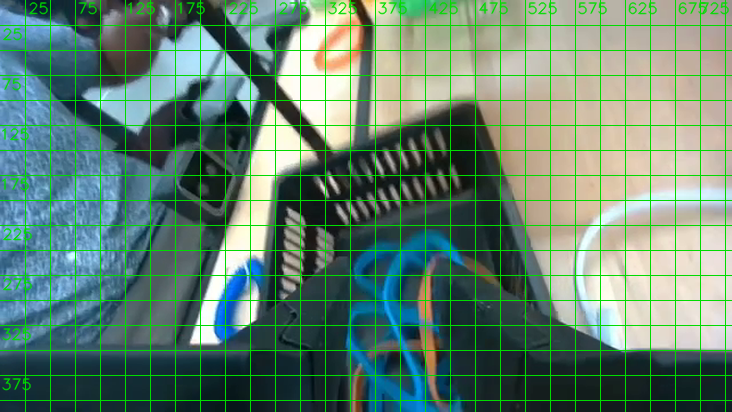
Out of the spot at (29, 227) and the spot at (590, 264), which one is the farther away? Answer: spot at (29, 227)
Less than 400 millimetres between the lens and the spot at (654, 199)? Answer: yes
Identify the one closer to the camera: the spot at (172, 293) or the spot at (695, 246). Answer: spot at (695, 246)
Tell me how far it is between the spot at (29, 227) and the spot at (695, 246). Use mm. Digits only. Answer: 527
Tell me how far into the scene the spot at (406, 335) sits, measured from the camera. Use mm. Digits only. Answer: 177
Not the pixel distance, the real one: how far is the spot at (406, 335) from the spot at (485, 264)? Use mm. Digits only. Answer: 52
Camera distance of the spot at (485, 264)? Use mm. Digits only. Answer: 182
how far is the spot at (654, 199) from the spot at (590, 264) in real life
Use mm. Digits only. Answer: 39
